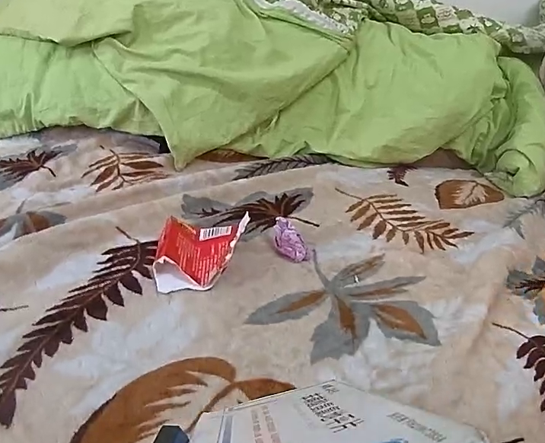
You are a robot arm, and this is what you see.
Query: What's the depth to the spot at column 391, row 295, in mm? Leave out the unit.
Result: 397
Query: Checking: how far is the spot at column 388, row 174 from my camera right now, in mm? Leave out the unit.
Result: 691
Query: Please tell me the depth of the spot at column 387, row 358 as seen from the camera. Give it in mm. Leave out the unit.
Result: 320
Query: Tell me how far into the scene the spot at column 524, row 45 sits, measured from the camera. Give it in mm. Leave out the unit.
Result: 806
